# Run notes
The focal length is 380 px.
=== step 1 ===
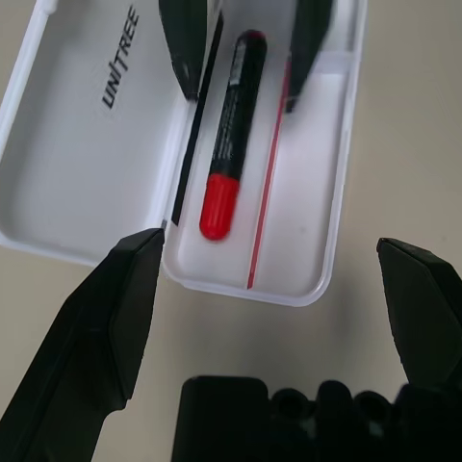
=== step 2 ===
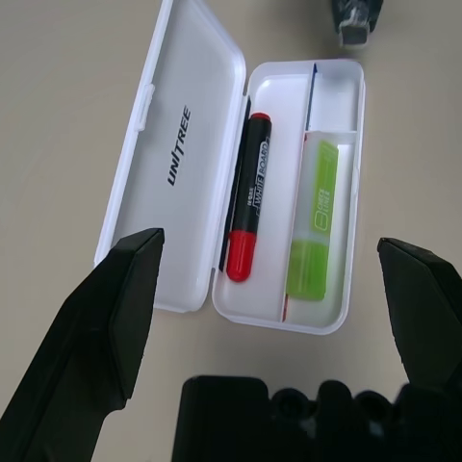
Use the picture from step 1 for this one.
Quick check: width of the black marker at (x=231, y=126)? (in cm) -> Side to side, the width of the black marker at (x=231, y=126) is about 1.7 centimeters.
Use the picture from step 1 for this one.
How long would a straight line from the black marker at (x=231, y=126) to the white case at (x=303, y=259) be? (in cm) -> Straight-line distance, the black marker at (x=231, y=126) to the white case at (x=303, y=259): 8.2 centimeters.
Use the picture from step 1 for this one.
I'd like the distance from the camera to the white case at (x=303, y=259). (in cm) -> The depth of the white case at (x=303, y=259) is 19.5 centimeters.
